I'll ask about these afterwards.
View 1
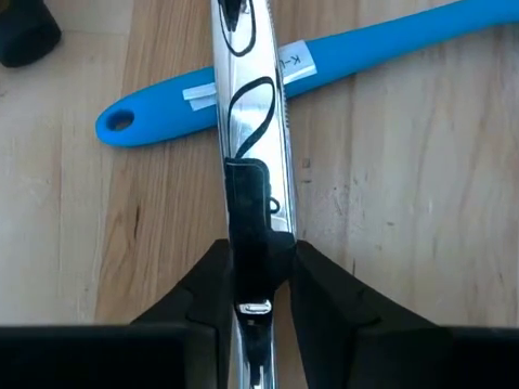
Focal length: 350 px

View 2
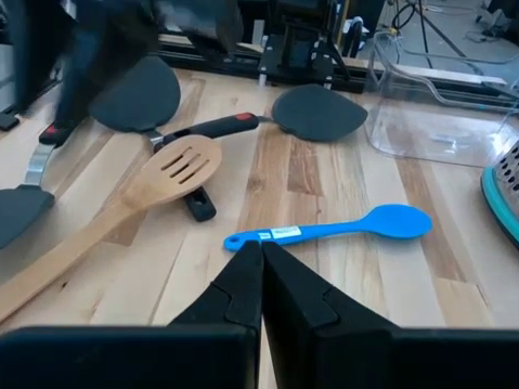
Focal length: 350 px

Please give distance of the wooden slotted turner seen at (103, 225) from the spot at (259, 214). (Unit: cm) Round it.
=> ~15 centimeters
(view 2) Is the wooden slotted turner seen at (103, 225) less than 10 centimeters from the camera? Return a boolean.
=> false
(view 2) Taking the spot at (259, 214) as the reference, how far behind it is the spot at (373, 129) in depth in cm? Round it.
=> ~15 centimeters
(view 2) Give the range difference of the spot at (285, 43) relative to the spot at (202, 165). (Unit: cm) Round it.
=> ~23 centimeters
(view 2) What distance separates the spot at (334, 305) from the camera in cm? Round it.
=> ~7 centimeters
